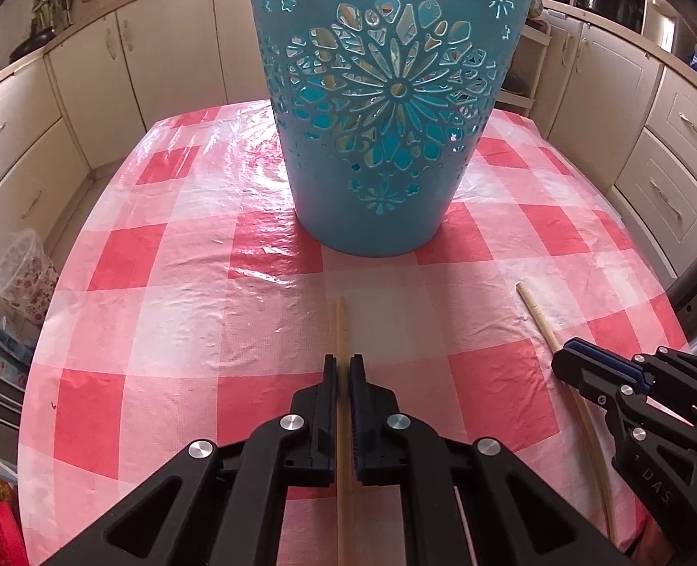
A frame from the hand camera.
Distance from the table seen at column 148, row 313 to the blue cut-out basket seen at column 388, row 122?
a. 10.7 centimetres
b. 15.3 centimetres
b.
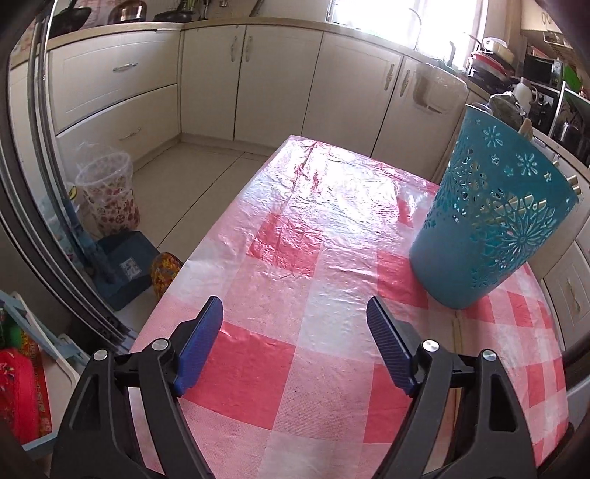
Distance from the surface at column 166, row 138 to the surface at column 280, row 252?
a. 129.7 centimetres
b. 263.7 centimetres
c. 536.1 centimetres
a.
